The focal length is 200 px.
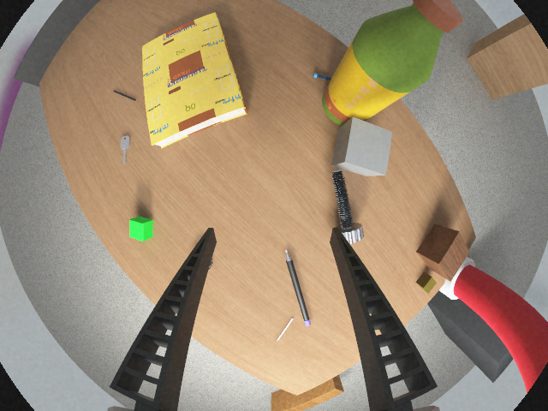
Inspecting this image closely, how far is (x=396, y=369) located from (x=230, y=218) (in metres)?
2.04

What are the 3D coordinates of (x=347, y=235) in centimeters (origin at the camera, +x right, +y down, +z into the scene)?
(8.3, 3.3, 21.0)

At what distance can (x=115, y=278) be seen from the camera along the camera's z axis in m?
0.97

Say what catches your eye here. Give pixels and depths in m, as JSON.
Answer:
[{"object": "bolt", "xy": [344, 211], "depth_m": 0.218}, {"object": "book", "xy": [189, 81], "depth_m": 0.200}, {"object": "cube", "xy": [362, 148], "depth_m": 0.184}, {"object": "bottle", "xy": [388, 59], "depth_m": 0.088}, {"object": "pen", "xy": [297, 288], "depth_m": 0.247}]

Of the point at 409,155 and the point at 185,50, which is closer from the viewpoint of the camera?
the point at 185,50

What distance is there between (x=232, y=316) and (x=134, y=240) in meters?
0.19

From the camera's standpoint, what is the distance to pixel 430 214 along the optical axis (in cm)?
24.3

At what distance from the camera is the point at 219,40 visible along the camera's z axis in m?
0.19

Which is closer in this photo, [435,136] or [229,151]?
[229,151]

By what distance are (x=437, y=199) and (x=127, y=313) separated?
1756 millimetres

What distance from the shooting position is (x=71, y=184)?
241mm

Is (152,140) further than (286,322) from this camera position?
No

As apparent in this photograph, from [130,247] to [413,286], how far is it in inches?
18.71

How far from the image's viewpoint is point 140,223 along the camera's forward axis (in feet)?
0.73

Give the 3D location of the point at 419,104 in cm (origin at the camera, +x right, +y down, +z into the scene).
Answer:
(86.7, -59.8, 83.1)

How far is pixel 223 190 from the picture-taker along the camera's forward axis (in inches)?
9.51

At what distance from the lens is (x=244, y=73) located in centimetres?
22.3

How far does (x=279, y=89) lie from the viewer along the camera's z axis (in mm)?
225
